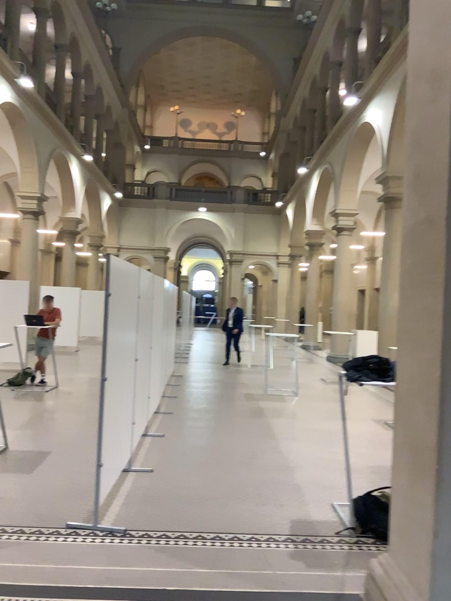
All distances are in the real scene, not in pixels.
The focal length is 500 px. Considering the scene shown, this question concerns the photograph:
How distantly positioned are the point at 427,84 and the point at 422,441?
178cm

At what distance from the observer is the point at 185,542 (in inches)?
131

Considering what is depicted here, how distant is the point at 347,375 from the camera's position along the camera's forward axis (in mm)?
3639

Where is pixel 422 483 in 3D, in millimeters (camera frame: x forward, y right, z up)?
(2350, 930, -891)

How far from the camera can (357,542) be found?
339 centimetres

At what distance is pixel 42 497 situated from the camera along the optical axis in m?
3.96

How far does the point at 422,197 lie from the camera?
2.51m

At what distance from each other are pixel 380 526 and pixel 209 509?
1264 millimetres

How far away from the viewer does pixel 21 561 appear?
3018 mm

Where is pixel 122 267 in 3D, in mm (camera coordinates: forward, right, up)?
(3924, -803, 206)

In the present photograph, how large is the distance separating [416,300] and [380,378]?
1.21 m

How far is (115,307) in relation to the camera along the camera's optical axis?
3807mm

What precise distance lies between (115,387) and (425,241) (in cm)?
262

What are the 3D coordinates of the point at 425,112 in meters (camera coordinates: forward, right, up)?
(2.54, 1.02, 0.92)

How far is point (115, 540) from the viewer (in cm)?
333

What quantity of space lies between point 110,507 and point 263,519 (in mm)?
1170

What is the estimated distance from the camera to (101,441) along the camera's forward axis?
3.62 meters
